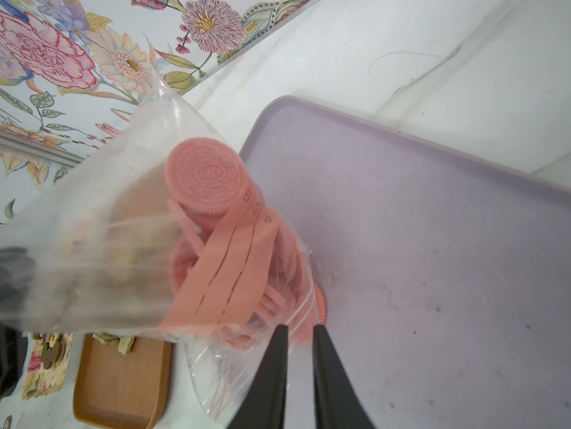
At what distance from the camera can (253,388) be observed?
6.7 cm

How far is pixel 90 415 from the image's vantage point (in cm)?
33.4

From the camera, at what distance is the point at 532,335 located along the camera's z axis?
10.6cm

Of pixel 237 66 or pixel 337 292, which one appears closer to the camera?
pixel 337 292

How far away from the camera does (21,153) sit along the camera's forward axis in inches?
28.38

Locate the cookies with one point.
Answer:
(205, 178)

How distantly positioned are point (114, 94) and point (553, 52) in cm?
64.6

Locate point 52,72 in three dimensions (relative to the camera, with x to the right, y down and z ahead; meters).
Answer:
(-0.432, -0.246, 0.463)

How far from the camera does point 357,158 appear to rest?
181 millimetres

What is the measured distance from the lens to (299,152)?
22.0cm

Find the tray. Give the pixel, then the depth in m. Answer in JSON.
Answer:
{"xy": [446, 259], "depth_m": 0.132}

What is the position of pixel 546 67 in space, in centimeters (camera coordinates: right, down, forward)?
(15.0, -7.8, 12.6)

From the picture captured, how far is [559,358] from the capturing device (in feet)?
0.327

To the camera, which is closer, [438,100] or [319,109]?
[438,100]

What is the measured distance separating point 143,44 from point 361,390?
0.505 meters

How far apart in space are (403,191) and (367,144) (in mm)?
45

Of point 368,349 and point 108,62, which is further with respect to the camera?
point 108,62

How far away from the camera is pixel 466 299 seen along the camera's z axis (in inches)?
4.86

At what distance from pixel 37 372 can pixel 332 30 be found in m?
0.741
